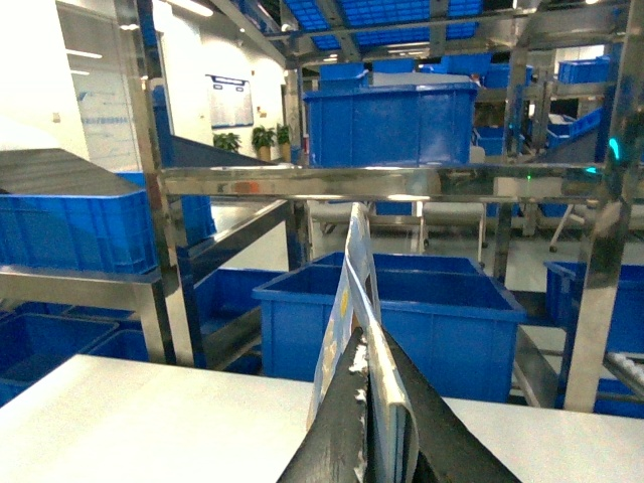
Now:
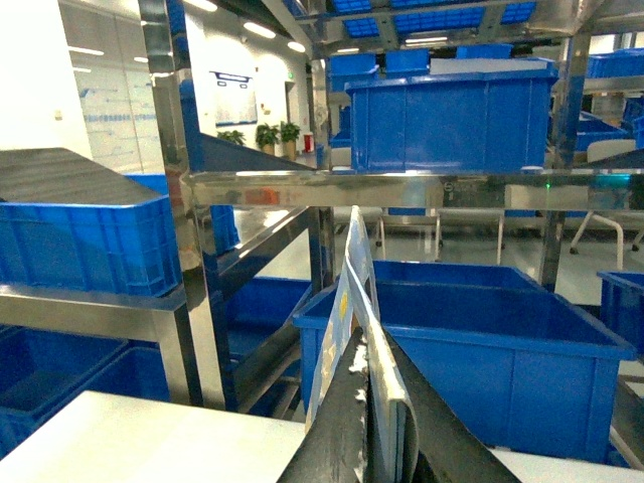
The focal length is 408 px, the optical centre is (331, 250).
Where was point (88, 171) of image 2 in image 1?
[82, 169]
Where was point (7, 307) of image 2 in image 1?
[9, 283]
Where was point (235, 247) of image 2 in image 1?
[212, 236]
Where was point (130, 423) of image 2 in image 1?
[113, 377]
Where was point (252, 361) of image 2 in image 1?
[223, 334]
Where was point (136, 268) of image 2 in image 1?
[121, 249]
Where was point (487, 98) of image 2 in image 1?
[419, 106]
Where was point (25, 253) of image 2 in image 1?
[26, 238]
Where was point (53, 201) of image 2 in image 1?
[51, 194]
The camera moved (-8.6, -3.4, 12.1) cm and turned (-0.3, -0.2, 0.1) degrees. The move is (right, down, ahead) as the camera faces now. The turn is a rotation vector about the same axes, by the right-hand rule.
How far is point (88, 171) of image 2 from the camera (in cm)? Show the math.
Match in image 1: (82, 169)
Lens distortion: small
With the camera's turn undone = (82, 169) rotated by (0.3, 0.2, -0.1) degrees = (84, 167)
Shift in x = 84 - 88 = -4 px, too small to triangulate
Depth by eye ≈ 97.0 cm
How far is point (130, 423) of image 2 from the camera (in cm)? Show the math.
Match in image 1: (113, 377)
Lens distortion: small
With the camera's turn undone = (113, 377) rotated by (0.3, 0.2, -0.1) degrees = (115, 375)
Shift in y = 375 - 423 = -48 px
Pixels from centre = 375 - 250 = 125 px
Depth = (focal length × move down - pixels from centre × move ahead) / shift = (408 × (-3.4) - 125 × 12.1) / (-48) = (-1387.2 - 1512.5) / (-48) = -2899.7 / (-48) = 60.4 cm
